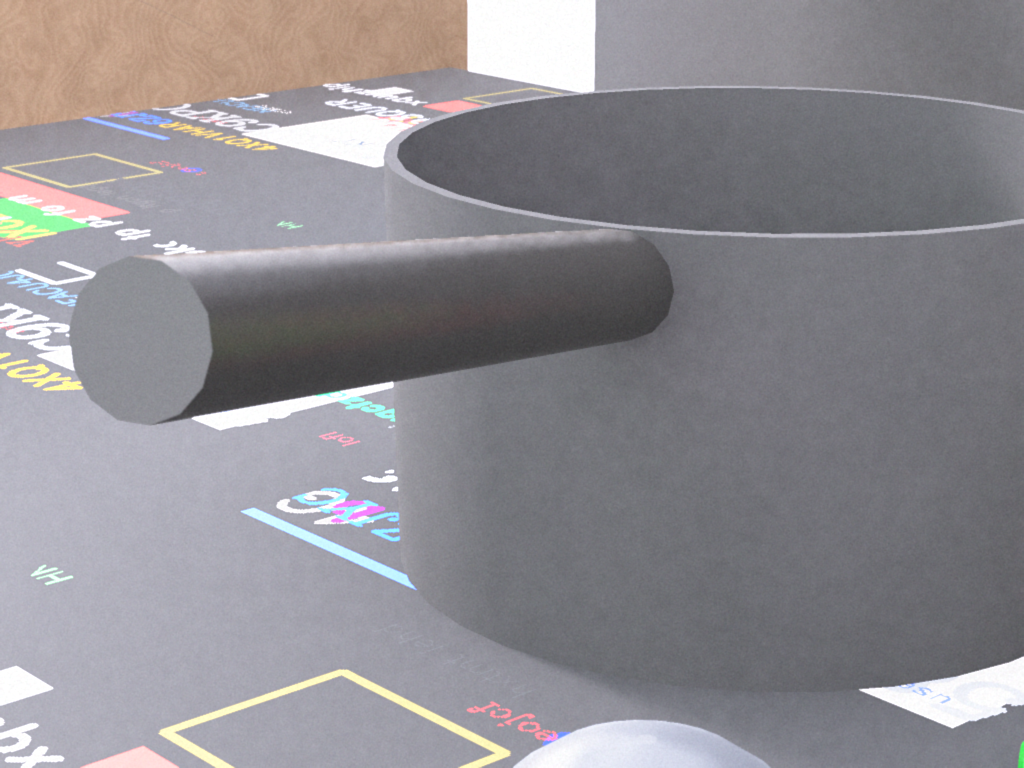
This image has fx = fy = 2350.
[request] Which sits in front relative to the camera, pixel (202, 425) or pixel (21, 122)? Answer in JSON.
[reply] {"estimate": "pixel (202, 425)"}
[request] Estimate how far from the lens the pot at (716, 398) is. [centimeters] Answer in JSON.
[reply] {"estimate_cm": 45.7}
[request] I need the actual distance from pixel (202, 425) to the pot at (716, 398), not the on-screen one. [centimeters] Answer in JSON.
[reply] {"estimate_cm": 22.4}
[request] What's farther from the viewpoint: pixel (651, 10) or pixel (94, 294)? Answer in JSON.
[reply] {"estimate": "pixel (651, 10)"}
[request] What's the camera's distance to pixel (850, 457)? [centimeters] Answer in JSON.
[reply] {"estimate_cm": 45.9}
